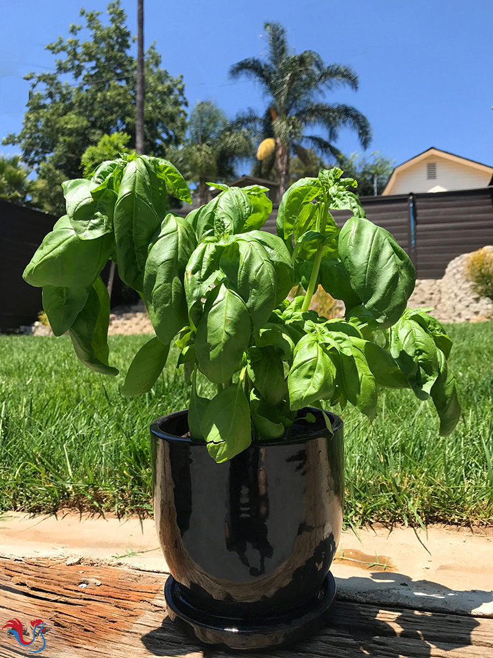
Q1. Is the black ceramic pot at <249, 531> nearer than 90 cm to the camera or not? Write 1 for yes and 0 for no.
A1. 1

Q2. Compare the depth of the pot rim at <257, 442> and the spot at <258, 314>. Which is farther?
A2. The pot rim at <257, 442>

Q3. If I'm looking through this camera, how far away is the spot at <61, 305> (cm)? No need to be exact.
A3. 58 cm

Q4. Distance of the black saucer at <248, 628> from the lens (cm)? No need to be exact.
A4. 61 cm

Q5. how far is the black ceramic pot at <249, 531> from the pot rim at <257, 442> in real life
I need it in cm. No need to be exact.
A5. 7 cm

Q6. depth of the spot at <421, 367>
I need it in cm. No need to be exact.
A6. 62 cm

